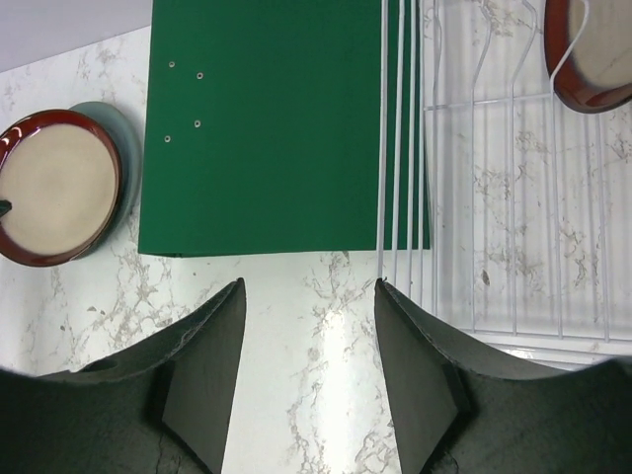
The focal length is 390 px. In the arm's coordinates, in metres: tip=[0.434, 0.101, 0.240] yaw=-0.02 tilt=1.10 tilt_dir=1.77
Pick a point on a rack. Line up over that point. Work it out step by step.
Rack: pixel (494, 197)
Where the gripper would land: (407, 302)
Error right in the picture ~ 0.080 m
Error up in the picture ~ 0.089 m
Picture right, in the arm's axes = (cos(yaw), sin(yaw)) = (cos(-0.02), sin(-0.02)) = (1.000, -0.020)
Picture up, in the arm's axes = (-sin(yaw), cos(yaw)) = (0.020, 1.000)
Move = error right * picture right + error up * picture up = 0.080 * (1.000, -0.020) + 0.089 * (0.020, 1.000) = (0.082, 0.087) m
New position = tip + move = (0.434, 0.101) + (0.082, 0.087) = (0.516, 0.188) m
Distance to move = sqrt(0.082**2 + 0.087**2) = 0.120 m
Lined up already (within 0.02 m)? 0.120 >= 0.02, so no
